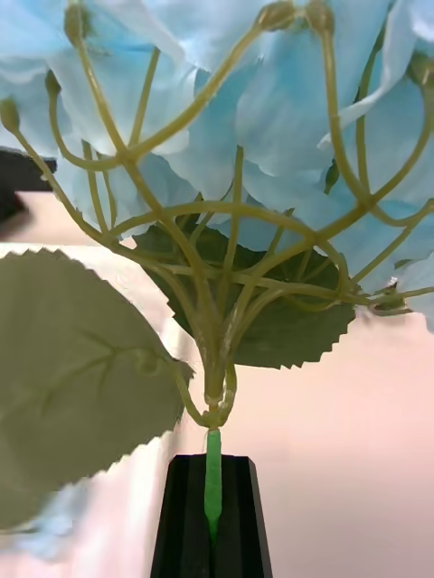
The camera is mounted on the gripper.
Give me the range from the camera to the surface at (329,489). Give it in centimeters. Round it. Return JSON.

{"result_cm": 33}

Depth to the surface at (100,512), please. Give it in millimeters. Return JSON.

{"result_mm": 324}

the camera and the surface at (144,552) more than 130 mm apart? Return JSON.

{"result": true}

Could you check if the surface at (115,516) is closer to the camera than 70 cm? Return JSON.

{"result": true}

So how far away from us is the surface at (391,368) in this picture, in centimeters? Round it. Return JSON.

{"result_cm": 38}

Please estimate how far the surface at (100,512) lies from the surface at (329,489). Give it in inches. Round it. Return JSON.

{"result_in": 8}

